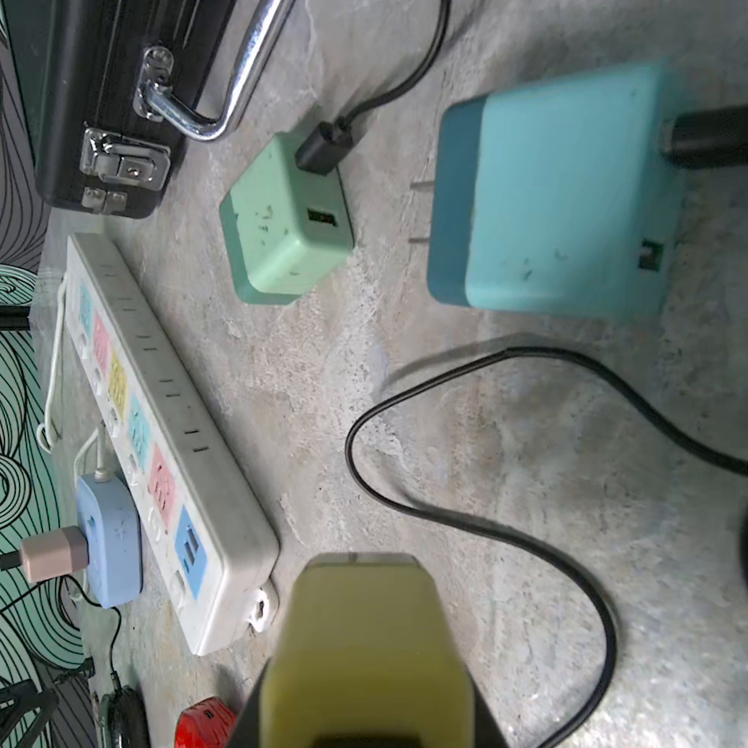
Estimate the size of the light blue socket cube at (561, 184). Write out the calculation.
Real size ≈ 4.9 cm
Edges: (437, 174), (683, 195)
Size in the image = sqrt((683 - 437)^2 + (195 - 174)^2) = 247 px
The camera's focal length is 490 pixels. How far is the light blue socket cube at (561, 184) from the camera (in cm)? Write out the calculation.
Distance = focal length * real size / size in the image = 490 * 4.9 / 247 = 9.7 cm
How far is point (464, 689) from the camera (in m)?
0.061
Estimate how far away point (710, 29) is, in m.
0.094
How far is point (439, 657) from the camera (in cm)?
6.2
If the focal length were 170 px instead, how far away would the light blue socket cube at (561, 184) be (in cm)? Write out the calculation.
Distance = focal length * real size / size in the image = 170 * 4.9 / 247 = 3.4 cm
